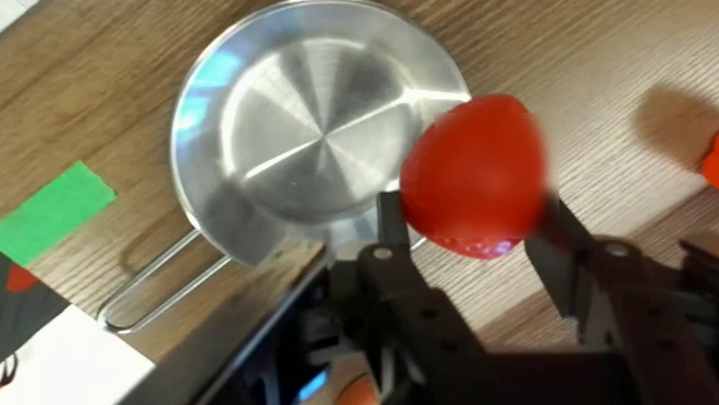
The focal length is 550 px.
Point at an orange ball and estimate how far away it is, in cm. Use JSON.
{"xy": [475, 171], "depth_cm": 15.3}
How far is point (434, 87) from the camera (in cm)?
25.1
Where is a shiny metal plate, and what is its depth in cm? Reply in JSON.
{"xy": [319, 131], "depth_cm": 26.4}
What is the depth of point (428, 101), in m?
0.259
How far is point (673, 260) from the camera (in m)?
0.348
